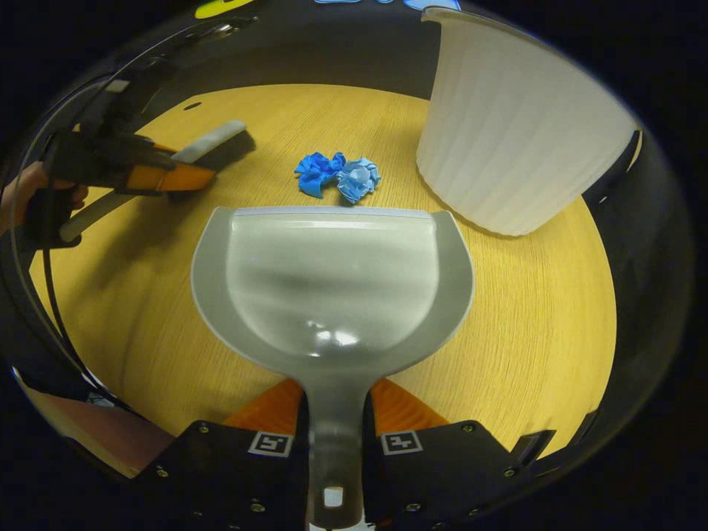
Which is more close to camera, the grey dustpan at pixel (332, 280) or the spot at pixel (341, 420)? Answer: That's the spot at pixel (341, 420).
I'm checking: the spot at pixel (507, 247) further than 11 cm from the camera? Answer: Yes
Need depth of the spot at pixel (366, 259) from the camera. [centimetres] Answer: Roughly 17.8 cm.
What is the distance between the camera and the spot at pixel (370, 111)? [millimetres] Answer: Its depth is about 313 mm.
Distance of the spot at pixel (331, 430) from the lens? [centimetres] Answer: Somewhere near 8.6 cm.
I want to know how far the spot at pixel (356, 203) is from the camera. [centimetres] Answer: That's 21.6 cm.
